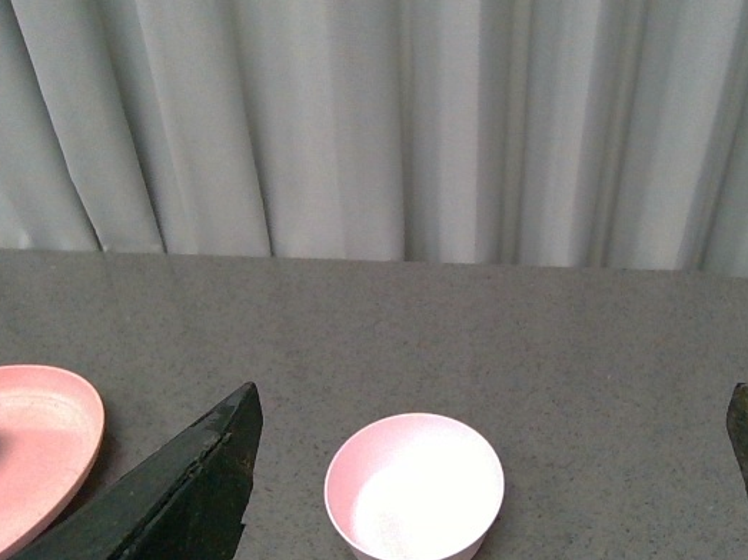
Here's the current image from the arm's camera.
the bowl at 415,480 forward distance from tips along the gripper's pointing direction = 22.1 cm
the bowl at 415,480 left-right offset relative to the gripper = 2.5 cm to the left
